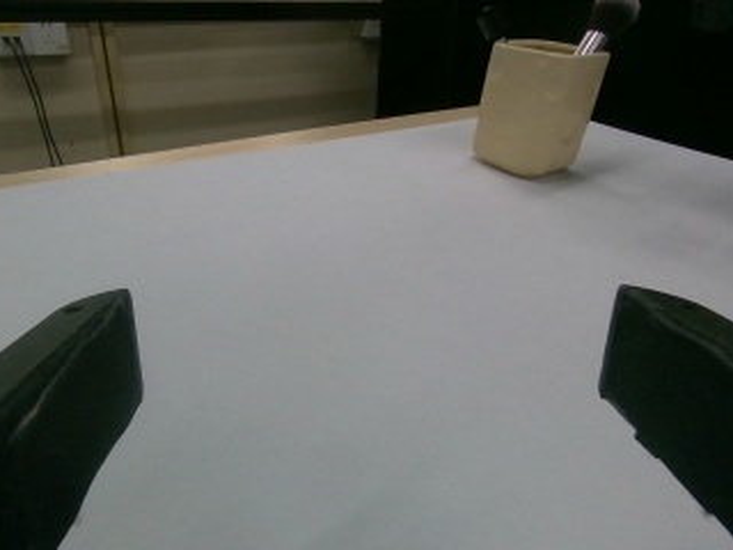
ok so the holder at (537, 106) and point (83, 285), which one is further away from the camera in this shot The holder at (537, 106).
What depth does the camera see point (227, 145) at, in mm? 543 mm.
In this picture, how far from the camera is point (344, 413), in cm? 21.3 cm.
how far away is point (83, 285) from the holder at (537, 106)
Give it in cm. 38.2 cm.
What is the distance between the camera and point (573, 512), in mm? 188 mm.
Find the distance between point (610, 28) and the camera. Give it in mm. 432 mm.
